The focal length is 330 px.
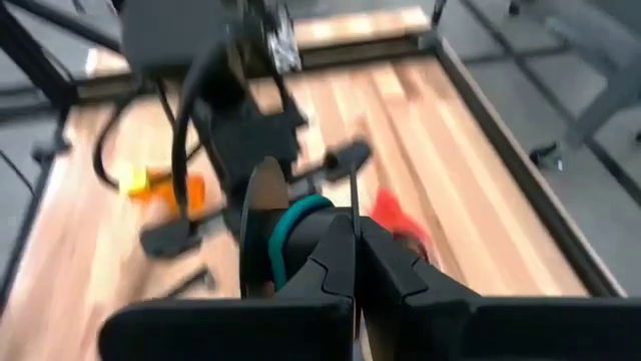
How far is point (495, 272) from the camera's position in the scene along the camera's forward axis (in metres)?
0.42

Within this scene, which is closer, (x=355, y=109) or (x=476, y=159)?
(x=476, y=159)

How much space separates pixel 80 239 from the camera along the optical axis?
456 millimetres

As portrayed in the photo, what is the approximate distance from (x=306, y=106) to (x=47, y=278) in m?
0.46

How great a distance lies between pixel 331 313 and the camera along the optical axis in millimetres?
34

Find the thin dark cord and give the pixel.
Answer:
(353,205)

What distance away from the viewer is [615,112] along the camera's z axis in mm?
1149

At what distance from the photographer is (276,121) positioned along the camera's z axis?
21.6 cm

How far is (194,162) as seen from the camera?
0.53 meters

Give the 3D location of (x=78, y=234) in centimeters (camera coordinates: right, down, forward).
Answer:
(-34.5, 8.0, 46.1)

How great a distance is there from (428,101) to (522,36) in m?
1.99

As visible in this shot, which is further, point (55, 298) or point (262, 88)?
point (262, 88)

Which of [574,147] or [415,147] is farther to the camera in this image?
[574,147]

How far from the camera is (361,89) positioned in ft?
2.04

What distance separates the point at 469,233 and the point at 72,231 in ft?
1.85

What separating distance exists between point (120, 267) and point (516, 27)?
100.77 inches

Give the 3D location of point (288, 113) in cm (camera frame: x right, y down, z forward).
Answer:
(-1.9, -4.1, 20.5)

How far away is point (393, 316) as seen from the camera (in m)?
0.06
